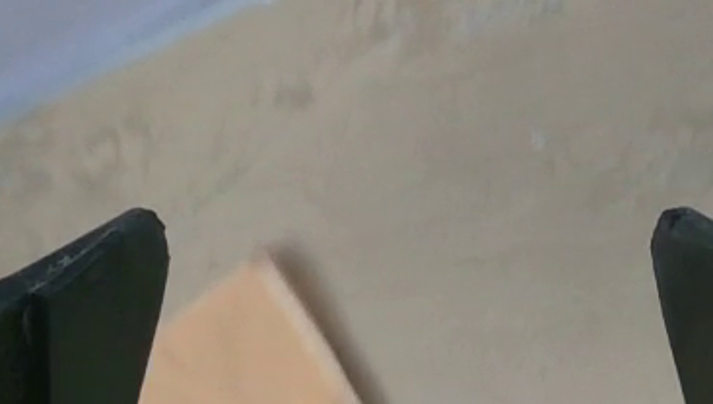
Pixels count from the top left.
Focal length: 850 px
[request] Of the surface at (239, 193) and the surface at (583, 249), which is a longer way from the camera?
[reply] the surface at (239, 193)
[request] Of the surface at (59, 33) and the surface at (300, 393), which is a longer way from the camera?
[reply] the surface at (59, 33)
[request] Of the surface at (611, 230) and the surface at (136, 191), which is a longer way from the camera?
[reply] the surface at (136, 191)
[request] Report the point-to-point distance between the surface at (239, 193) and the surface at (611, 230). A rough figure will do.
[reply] 192 mm
